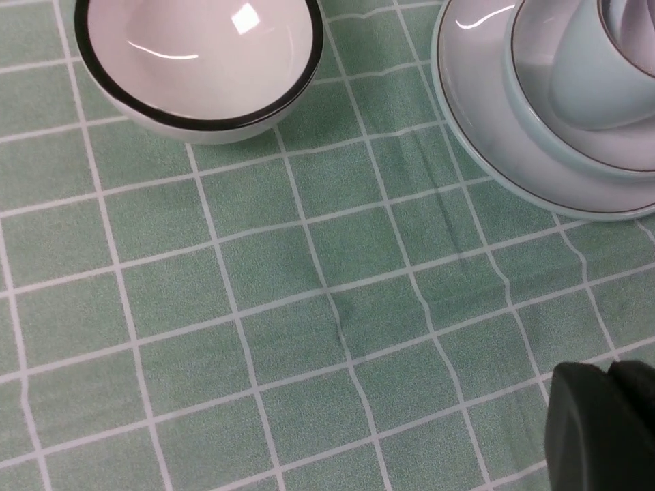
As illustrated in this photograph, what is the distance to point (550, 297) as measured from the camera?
0.335 m

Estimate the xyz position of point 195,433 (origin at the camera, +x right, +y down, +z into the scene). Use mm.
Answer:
(-60, 86, 287)

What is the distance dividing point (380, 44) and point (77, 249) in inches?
8.07

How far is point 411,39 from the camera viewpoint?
0.373m

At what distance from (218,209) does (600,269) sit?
21.5 cm

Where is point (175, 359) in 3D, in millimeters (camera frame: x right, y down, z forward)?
(-72, 54, 296)

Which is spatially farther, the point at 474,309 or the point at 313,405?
the point at 474,309

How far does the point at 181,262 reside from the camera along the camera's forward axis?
1.024ft

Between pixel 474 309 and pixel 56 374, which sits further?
pixel 474 309

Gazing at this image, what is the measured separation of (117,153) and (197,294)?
86 mm

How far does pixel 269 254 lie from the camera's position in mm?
317

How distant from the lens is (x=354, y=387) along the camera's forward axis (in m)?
0.304

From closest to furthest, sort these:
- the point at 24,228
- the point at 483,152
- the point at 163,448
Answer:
the point at 163,448
the point at 24,228
the point at 483,152

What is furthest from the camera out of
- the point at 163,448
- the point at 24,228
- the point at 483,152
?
the point at 483,152

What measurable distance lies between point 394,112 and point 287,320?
13.8 centimetres

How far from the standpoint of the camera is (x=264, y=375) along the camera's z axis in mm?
299

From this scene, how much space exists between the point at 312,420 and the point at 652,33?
0.264 metres

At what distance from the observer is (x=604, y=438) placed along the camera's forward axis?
0.295 feet

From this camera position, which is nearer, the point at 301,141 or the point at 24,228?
the point at 24,228

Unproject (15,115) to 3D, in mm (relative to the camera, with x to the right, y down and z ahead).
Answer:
(-158, -66, 324)

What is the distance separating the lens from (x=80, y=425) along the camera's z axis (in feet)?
0.923

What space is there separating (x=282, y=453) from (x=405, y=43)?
0.244 meters

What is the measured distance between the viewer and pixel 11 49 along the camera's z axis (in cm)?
33.5
